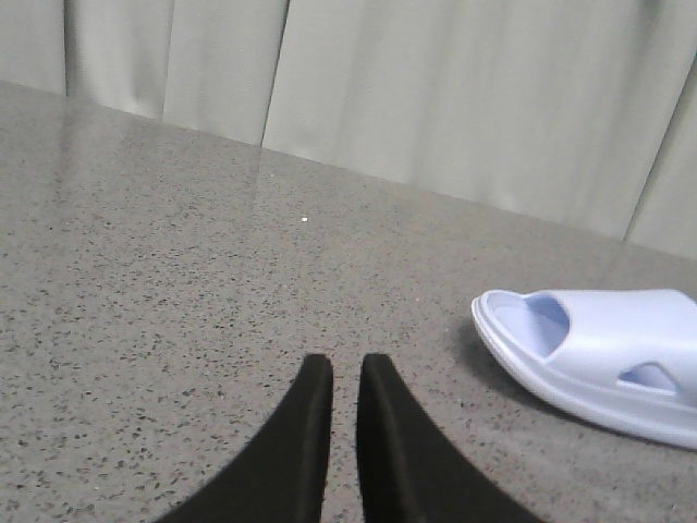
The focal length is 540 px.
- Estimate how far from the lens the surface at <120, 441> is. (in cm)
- 20.4 cm.
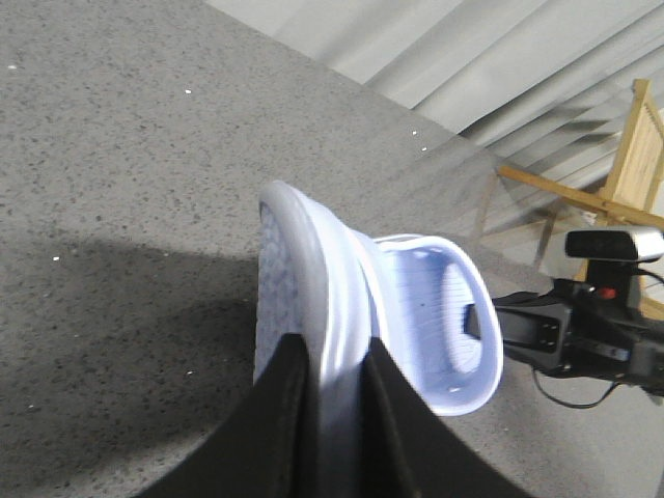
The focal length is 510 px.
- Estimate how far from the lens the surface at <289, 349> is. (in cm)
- 10.3 cm.
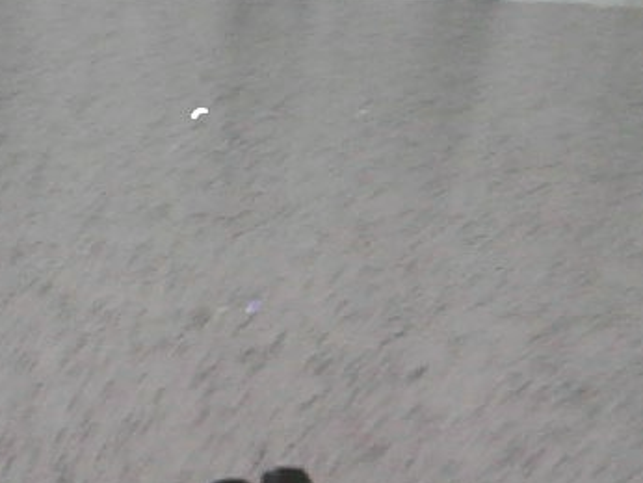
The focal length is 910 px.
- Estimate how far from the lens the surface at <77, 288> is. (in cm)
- 27.7 cm.
